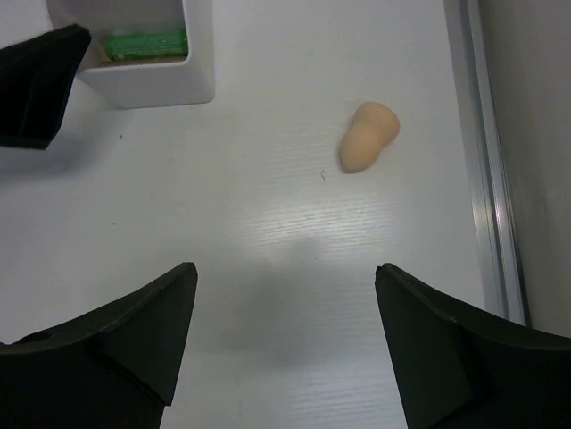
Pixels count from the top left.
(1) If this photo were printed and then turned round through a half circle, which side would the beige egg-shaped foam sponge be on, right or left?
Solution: Left
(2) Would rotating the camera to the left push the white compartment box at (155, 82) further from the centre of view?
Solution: No
